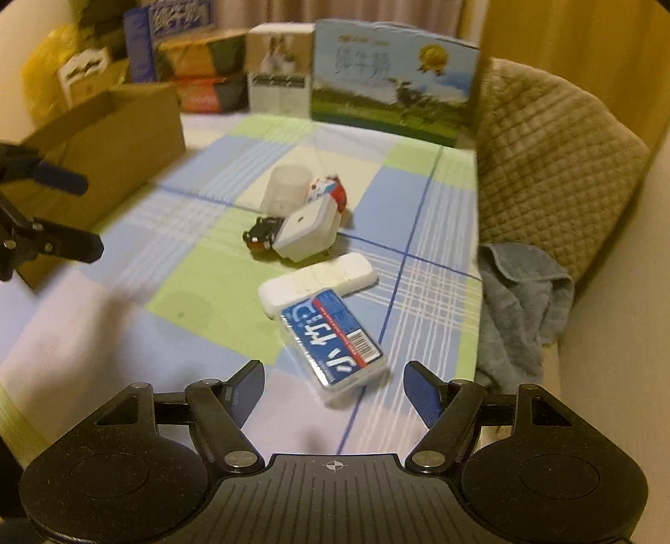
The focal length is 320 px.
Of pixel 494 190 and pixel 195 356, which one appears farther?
pixel 494 190

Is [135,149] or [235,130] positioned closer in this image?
[135,149]

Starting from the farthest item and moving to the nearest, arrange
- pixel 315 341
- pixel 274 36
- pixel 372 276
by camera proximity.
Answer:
1. pixel 274 36
2. pixel 372 276
3. pixel 315 341

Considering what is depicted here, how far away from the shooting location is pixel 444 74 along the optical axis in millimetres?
434

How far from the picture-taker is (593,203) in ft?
1.74

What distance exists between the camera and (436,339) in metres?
0.28

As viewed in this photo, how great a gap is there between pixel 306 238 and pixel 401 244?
11.8cm

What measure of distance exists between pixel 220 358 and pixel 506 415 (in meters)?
0.23

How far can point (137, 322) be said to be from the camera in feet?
0.86

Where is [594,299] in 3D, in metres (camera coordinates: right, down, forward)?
(0.688, 0.060, 0.638)

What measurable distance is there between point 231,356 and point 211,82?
1.758 ft

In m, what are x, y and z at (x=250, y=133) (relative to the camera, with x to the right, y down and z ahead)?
(-0.151, -0.249, 0.522)

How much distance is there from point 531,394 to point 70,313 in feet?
1.28

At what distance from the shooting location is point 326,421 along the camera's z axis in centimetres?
22.1

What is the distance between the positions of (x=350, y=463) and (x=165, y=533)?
0.04 m

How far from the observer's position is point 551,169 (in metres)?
0.54

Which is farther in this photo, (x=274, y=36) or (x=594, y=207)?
(x=594, y=207)

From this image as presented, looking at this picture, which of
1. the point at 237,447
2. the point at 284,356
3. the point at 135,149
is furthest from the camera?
the point at 135,149

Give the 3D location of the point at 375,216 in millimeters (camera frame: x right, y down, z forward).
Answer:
(48, -68, 384)

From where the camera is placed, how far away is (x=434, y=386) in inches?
3.83

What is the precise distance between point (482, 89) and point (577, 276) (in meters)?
0.51

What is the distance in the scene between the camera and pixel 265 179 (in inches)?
16.75

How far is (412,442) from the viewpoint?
8.34 inches
